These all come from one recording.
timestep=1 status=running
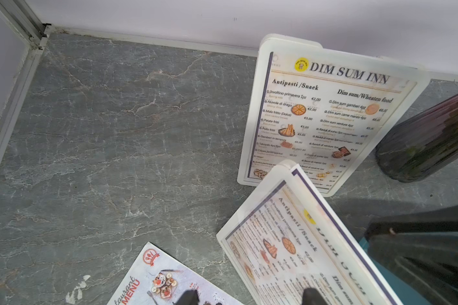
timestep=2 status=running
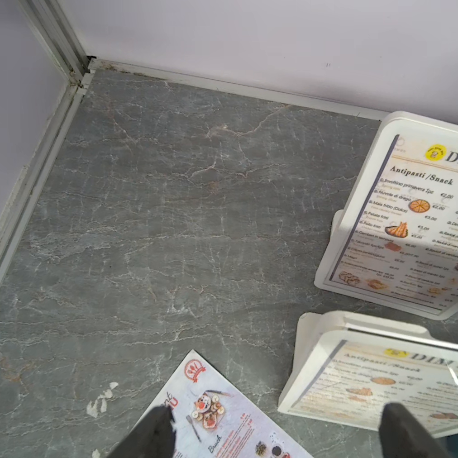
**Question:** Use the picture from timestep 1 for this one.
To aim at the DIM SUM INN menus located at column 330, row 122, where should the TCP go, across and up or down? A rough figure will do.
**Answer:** Shift it 4 inches to the right and 1 inch up.

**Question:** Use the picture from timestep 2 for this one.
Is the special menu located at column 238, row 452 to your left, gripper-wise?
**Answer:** Yes

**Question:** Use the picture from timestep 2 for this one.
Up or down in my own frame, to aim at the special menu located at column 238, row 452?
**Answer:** In the picture, down.

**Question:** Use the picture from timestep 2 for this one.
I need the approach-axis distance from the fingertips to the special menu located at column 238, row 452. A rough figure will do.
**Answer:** Around 5 inches forward.

